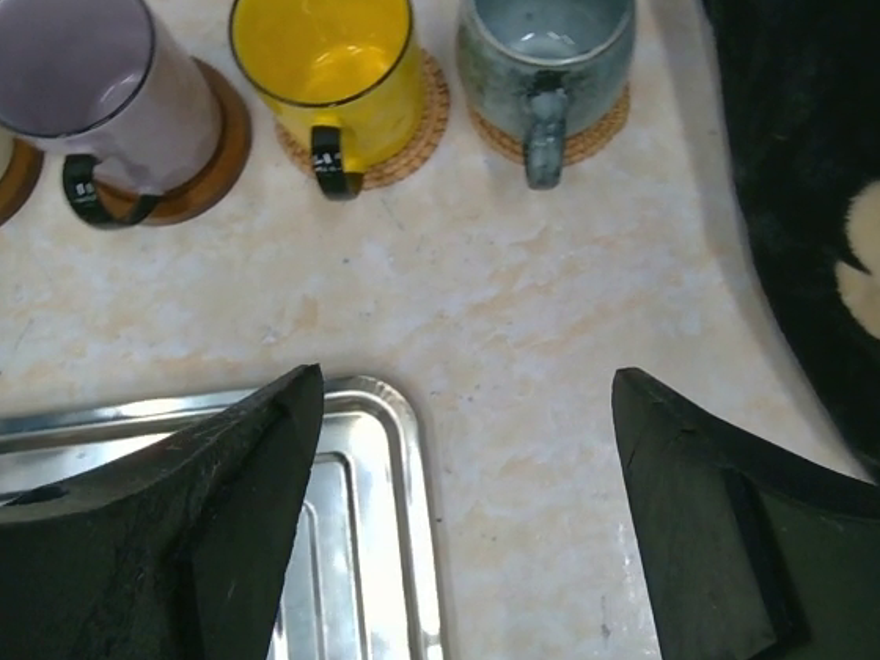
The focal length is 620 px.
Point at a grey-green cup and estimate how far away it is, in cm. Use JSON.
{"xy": [544, 40], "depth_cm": 36.5}
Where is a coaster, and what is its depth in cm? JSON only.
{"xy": [406, 162], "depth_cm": 36.8}
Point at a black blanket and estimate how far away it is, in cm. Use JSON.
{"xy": [849, 24], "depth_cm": 24.2}
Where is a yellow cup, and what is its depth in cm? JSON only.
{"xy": [321, 21], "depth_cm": 33.9}
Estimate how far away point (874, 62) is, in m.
0.234
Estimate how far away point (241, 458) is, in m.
0.100
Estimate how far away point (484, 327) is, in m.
0.353
